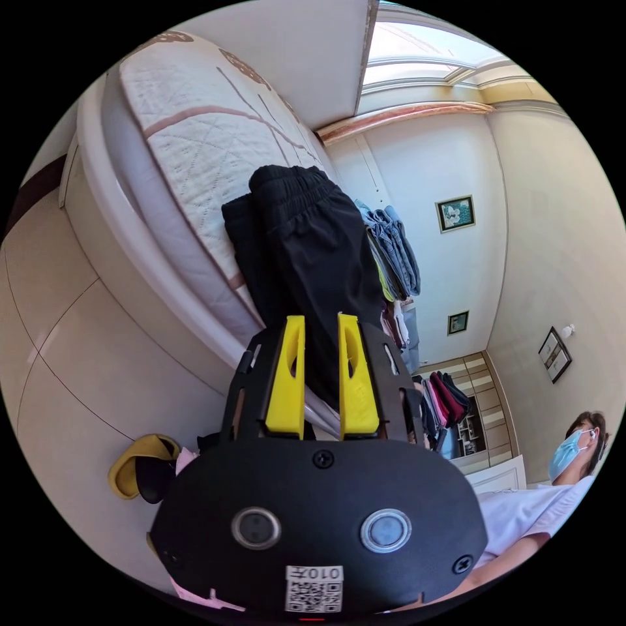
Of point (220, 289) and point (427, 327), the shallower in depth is point (220, 289).
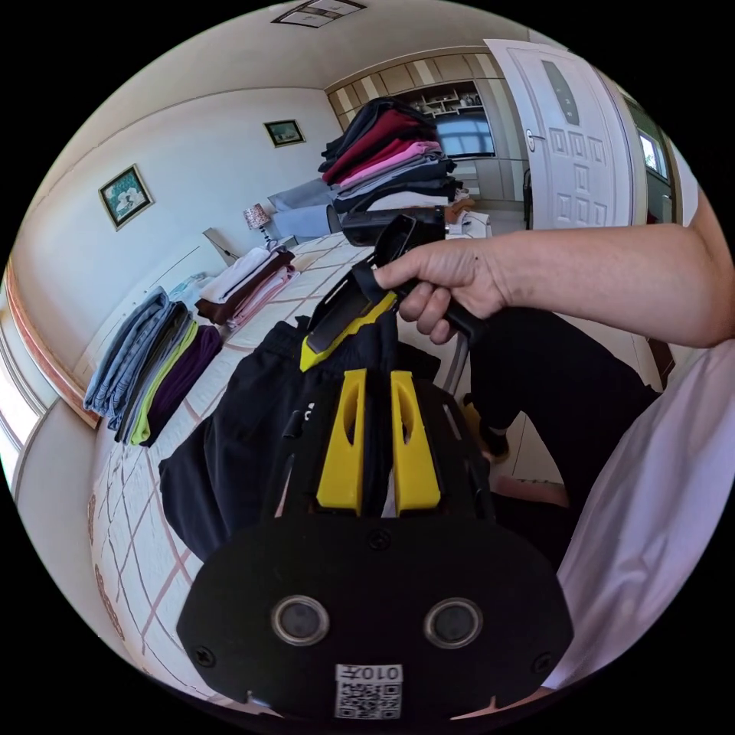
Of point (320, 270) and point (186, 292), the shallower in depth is point (320, 270).
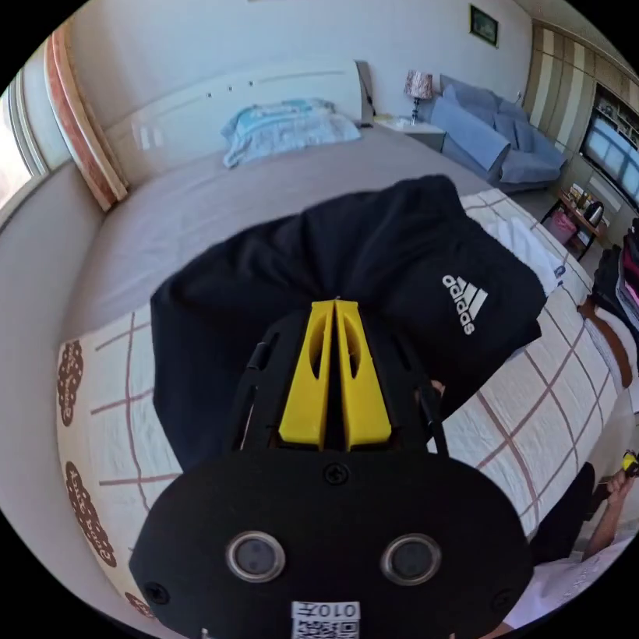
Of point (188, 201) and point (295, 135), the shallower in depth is point (188, 201).
